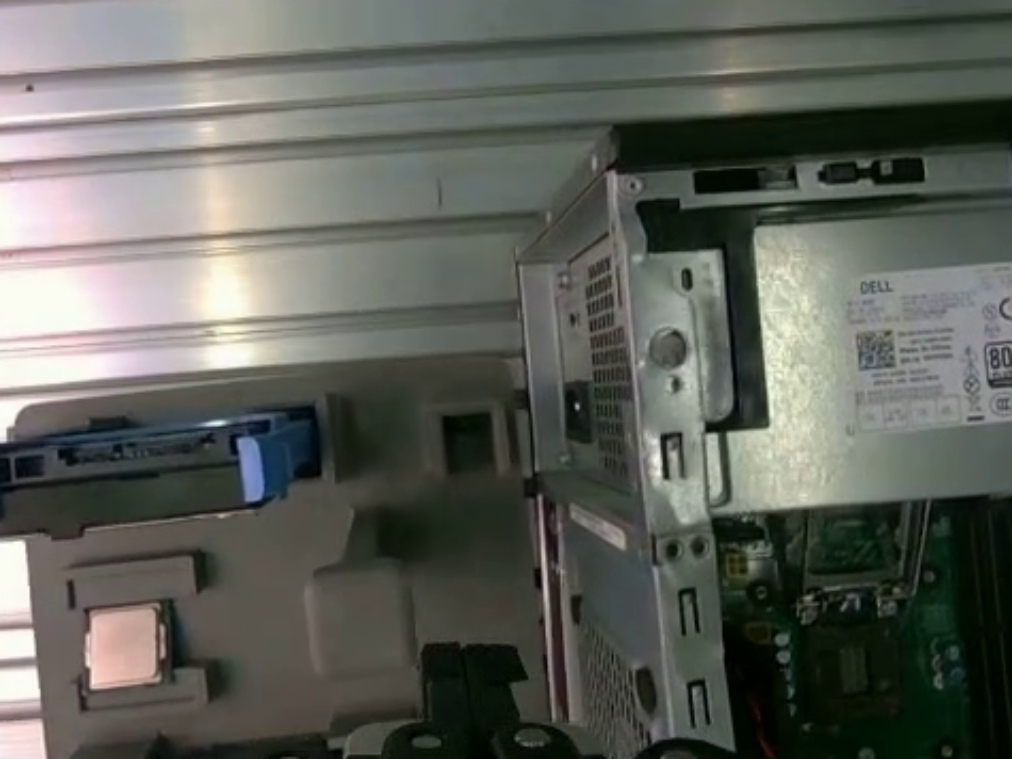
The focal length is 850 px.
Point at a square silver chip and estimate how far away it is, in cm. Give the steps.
Pixel: (128, 636)
Edge pixels: (86, 647), (167, 647)
Size in pixels = 167 - 86 = 81 px
Real size ~ 3.4 cm
Depth = focal length * real size / size in pixels = 850 * 3.4 / 81 = 35.7 cm
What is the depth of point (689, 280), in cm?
21.0
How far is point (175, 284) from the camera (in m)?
0.38
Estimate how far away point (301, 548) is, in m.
0.37
